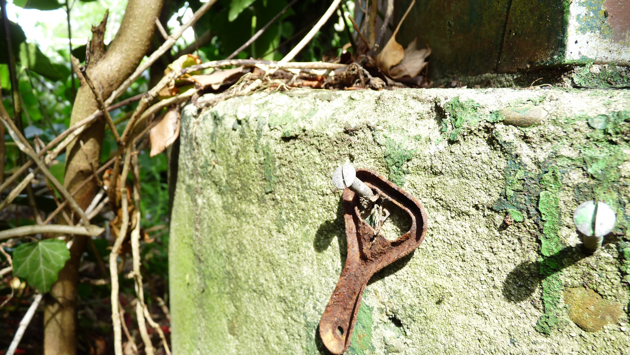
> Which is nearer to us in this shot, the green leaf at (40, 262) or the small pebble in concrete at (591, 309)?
When the green leaf at (40, 262) and the small pebble in concrete at (591, 309) are compared by distance to the camera, the closer is the small pebble in concrete.
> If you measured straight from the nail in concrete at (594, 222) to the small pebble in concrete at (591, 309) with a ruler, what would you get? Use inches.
The segment joining the nail in concrete at (594, 222) and the small pebble in concrete at (591, 309) has a length of 1.6 in.
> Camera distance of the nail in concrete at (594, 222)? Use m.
Along the camera's viewing axis, the nail in concrete at (594, 222) is 0.150 m out.
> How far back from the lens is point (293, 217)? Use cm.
From the viewpoint of this photo, point (293, 217) is 24.0 cm away.
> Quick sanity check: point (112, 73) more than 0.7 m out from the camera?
nope
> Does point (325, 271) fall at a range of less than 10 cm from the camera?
nope
